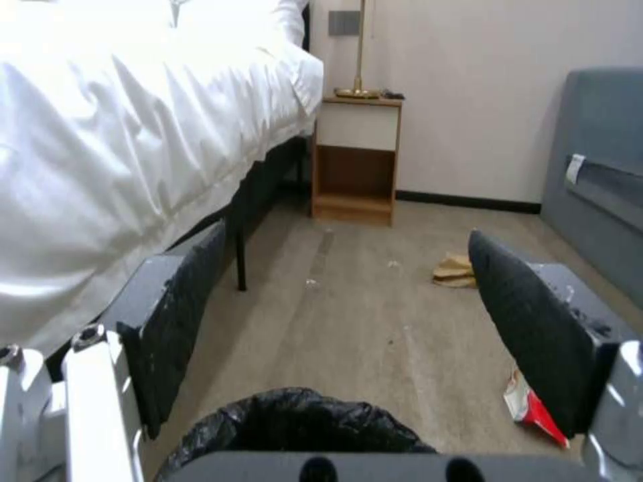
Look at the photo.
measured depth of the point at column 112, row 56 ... 15 in
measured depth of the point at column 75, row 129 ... 13 in
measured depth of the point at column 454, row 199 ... 73 in
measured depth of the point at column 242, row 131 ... 28 in
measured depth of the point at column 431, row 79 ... 68 in
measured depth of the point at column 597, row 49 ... 62 in
